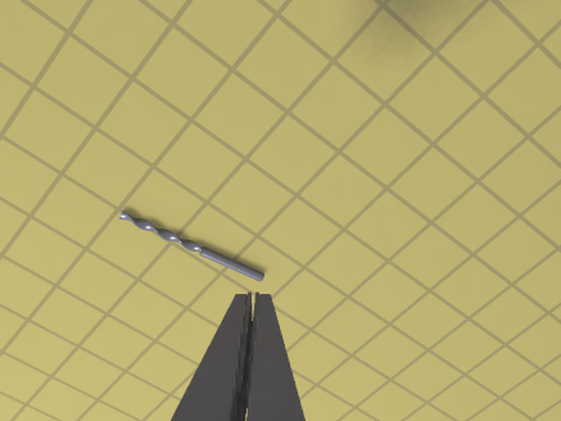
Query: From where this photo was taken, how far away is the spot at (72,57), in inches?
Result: 8.2 inches
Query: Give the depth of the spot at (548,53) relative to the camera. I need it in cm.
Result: 20.3 centimeters
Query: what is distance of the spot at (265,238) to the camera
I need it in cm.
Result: 24.3 centimeters
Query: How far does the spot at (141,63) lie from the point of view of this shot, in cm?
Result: 20.8 centimeters
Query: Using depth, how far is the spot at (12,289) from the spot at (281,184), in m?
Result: 0.115 meters
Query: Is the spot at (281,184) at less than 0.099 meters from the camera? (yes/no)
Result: no
